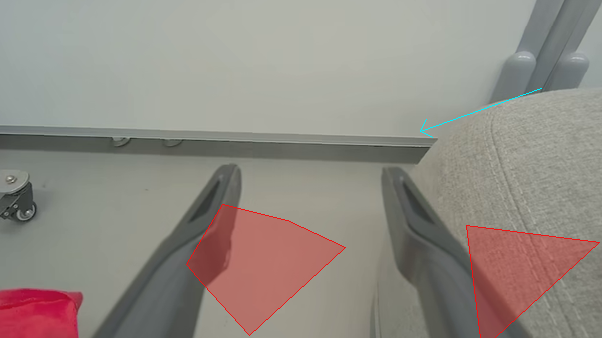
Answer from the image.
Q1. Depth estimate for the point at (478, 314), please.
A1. 6 cm.

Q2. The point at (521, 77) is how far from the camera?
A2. 46 cm.

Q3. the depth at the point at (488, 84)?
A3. 49 cm.

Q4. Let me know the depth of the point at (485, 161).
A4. 21 cm.

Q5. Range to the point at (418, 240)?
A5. 8 cm.

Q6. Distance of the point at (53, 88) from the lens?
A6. 54 cm.

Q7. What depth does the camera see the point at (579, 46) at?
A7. 44 cm.

